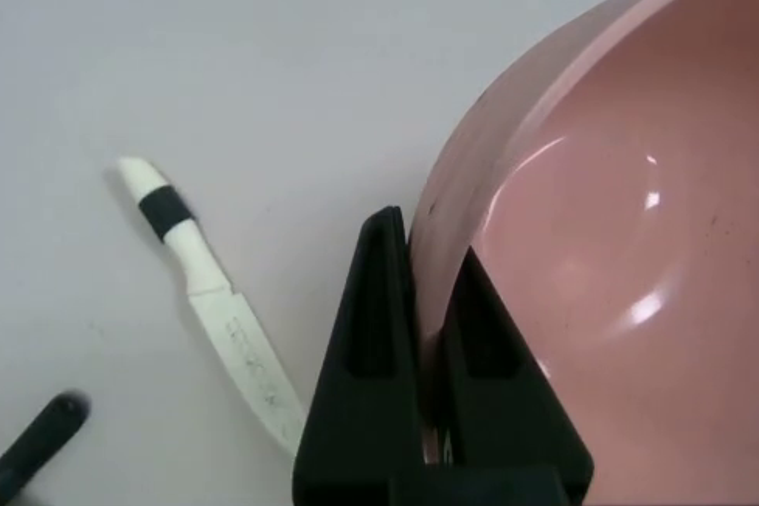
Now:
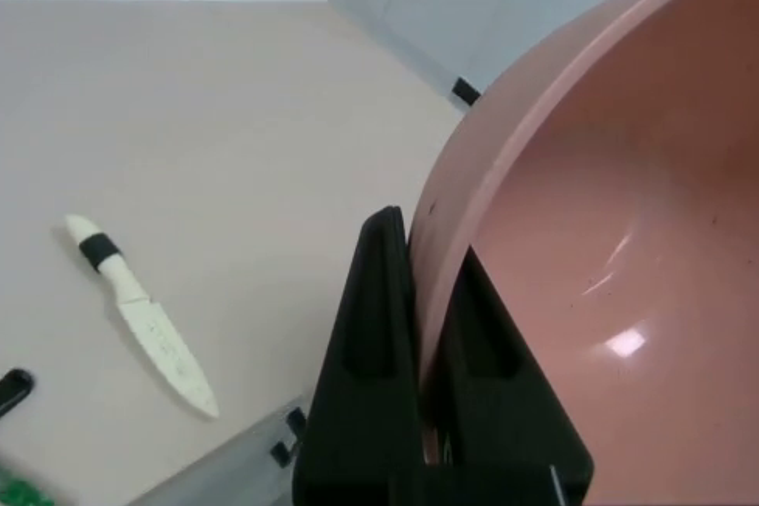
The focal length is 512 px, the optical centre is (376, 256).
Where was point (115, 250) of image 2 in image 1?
[186, 214]
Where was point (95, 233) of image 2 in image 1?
[159, 186]
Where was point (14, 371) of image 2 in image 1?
[62, 398]
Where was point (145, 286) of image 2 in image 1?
[224, 263]
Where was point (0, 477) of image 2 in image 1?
out of view
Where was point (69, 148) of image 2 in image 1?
[127, 45]
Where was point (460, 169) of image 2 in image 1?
on the gripper
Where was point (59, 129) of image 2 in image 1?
[115, 15]
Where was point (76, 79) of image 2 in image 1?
out of view
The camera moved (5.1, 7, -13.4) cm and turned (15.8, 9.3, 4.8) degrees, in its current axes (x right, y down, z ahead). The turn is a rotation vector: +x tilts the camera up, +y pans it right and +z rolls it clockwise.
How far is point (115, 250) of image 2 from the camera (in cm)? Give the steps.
Match in image 1: (186, 214)
Lens distortion: small
With the camera's turn undone = (186, 214) rotated by (-15.8, -9.3, -4.8) degrees = (82, 381)
Disparity in y = 381 − 250 = 131 px
Pixels from centre = 381 − 256 = 125 px
Depth = (focal length × move down − pixels from centre × move ahead) / disparity = (512 × 7 − 125 × (-13.4)) / 131 = (3584 − (-1675)) / 131 = 5259 / 131 = 40.1 cm
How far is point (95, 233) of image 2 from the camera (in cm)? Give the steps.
Match in image 1: (159, 186)
Lens distortion: small
With the camera's turn undone = (159, 186) rotated by (-15.8, -9.3, -4.8) degrees = (51, 352)
Disparity in y = 352 − 233 = 119 px
Pixels from centre = 352 − 256 = 96 px
Depth = (focal length × move down − pixels from centre × move ahead) / disparity = (512 × 7 − 96 × (-13.4)) / 119 = (3584 − (-1286.4)) / 119 = 4870.4 / 119 = 40.9 cm
